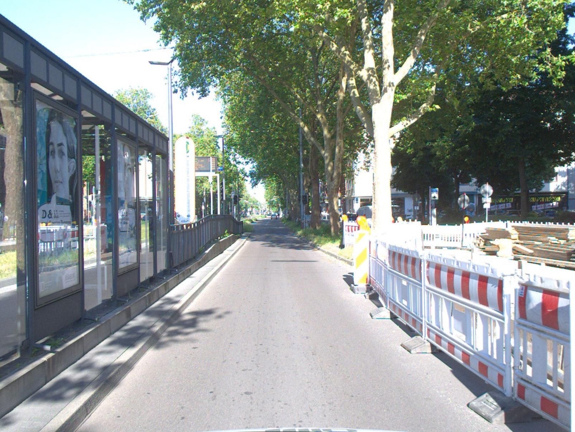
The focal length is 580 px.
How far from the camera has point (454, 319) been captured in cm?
599

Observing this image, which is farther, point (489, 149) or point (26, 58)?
point (489, 149)

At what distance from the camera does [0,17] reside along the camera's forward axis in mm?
4371

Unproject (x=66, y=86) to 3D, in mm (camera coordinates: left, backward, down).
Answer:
(2259, -5896, -1259)

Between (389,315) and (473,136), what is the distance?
2990cm

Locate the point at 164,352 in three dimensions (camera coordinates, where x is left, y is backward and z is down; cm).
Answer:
(140, -660, 148)

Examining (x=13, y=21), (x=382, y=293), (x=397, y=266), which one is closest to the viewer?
(x=13, y=21)

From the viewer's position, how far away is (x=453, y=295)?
6.03m

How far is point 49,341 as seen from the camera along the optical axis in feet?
18.1

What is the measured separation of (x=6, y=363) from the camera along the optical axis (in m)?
4.77

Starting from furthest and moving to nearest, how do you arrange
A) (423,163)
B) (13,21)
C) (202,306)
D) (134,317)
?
(423,163), (202,306), (134,317), (13,21)

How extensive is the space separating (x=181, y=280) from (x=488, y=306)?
27.1ft

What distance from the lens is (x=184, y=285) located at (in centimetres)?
1173

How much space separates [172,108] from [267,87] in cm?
2010

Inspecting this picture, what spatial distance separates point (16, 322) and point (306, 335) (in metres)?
3.79

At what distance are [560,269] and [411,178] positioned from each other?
4439cm

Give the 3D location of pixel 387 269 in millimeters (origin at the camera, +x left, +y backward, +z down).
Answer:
(-1641, -9531, 832)

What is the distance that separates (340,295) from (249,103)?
36738mm

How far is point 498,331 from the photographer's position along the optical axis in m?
4.94

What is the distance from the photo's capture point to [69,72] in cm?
601

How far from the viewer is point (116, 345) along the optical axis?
6.33m

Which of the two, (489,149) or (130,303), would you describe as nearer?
(130,303)

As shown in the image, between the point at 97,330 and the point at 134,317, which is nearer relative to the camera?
the point at 97,330
